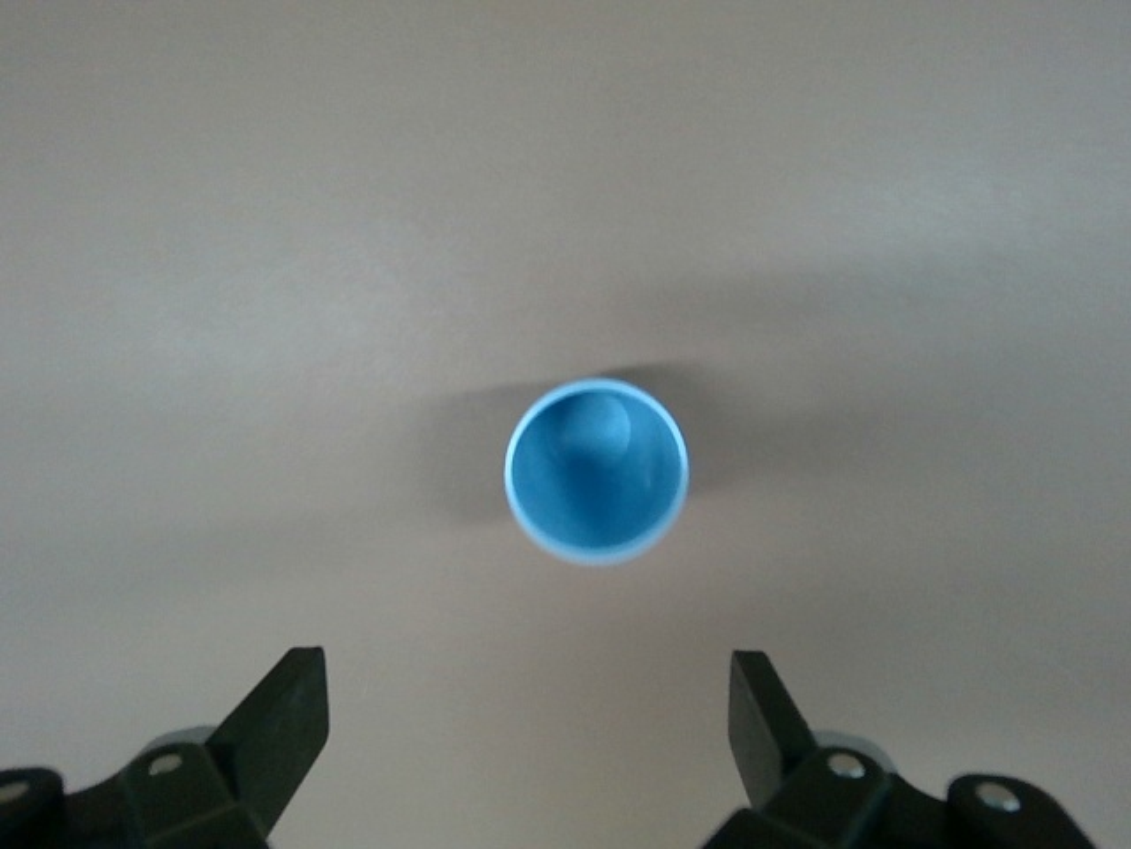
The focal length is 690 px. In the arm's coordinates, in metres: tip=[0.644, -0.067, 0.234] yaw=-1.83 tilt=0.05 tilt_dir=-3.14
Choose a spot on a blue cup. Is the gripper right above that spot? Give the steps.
Blue cup: at (594, 473)
Spot straight below the gripper: (542, 538)
Error right in the picture ≈ 0.026 m
Error up in the picture ≈ 0.007 m
Picture right, in the arm's axes = (cos(yaw), sin(yaw)) = (cos(-1.83), sin(-1.83)) = (-0.256, -0.967)
Picture up, in the arm's axes = (-sin(yaw), cos(yaw)) = (0.967, -0.256)
Move = error right × picture right + error up × picture up = 0.026 × (-0.256, -0.967) + 0.007 × (0.967, -0.256) = (0.000, -0.027) m
Target = tip + move = (0.644, -0.067) + (0.000, -0.027) = (0.644, -0.094) m
Length of the move = √(0.000² + (-0.027)²) = 0.027 m
Lined up (within 0.02 m)? 0.027 ≥ 0.02, so no
